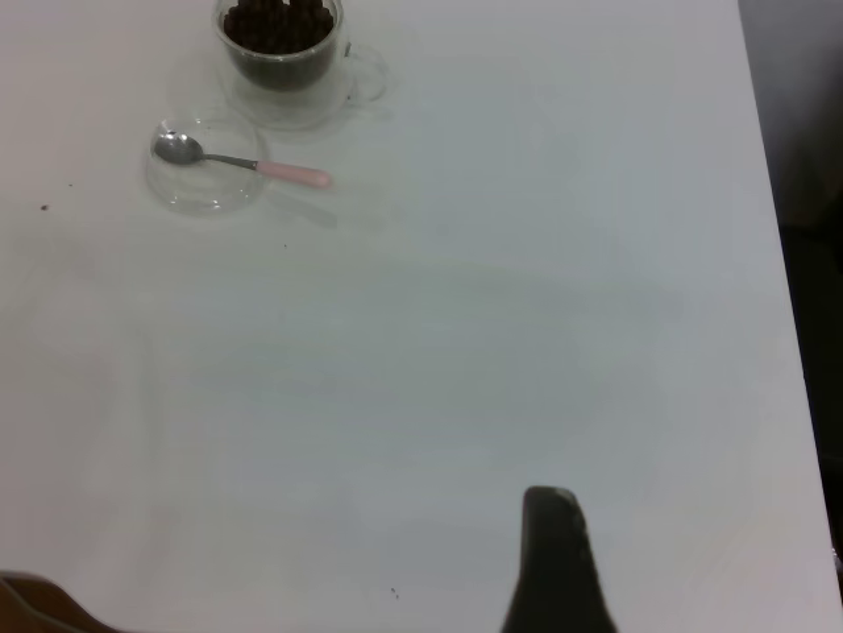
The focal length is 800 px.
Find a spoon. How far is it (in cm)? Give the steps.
Pixel: (177, 148)
Opposite edges: (156, 143), (325, 188)
Apparent size = sqrt((325 - 156)^2 + (188 - 143)^2) = 175 px
Real size: about 12.5 cm
Depth = focal length * real size / apparent size = 800 * 12.5 / 175 = 57.1 cm
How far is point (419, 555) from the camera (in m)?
0.453
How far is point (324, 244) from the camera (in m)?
0.549
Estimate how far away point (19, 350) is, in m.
0.500
